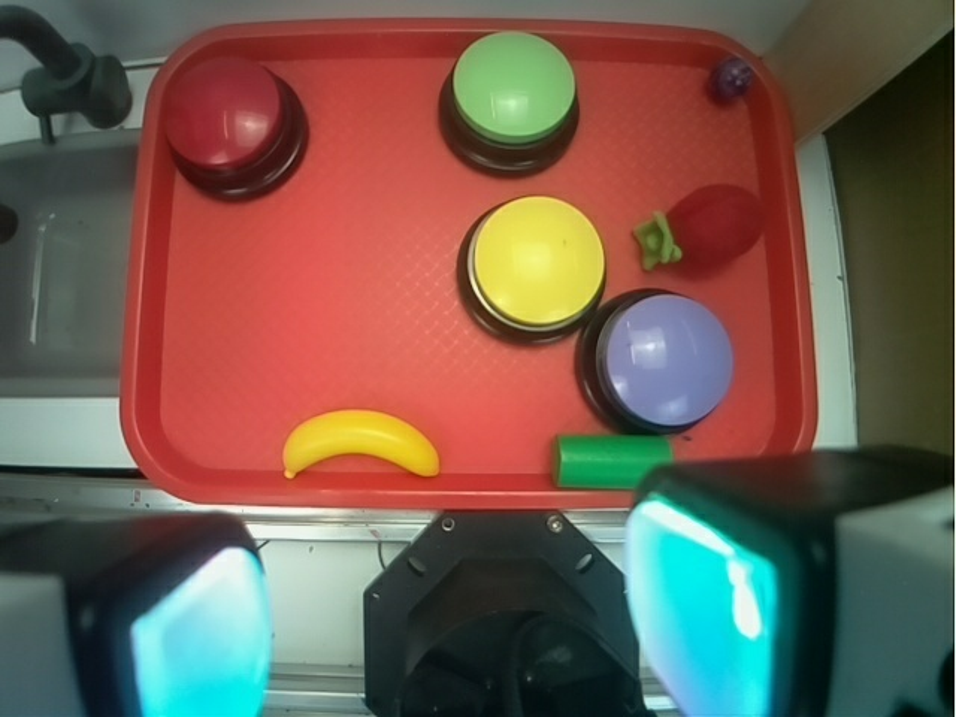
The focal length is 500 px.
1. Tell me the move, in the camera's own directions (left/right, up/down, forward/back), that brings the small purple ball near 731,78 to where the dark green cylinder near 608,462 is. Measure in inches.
Left 3.6 inches, down 9.1 inches, back 1.2 inches.
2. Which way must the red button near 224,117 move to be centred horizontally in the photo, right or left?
Right.
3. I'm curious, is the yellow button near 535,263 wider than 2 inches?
Yep.
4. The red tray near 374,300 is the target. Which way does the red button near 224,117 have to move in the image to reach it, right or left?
Right.
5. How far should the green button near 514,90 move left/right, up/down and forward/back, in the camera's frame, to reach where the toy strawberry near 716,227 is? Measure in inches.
Right 4.4 inches, down 3.1 inches, back 0.3 inches.
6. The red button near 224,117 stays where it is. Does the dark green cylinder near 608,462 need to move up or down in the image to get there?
Up.
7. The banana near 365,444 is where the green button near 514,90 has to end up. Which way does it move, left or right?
Left.
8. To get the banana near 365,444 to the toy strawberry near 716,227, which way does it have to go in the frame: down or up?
Up.
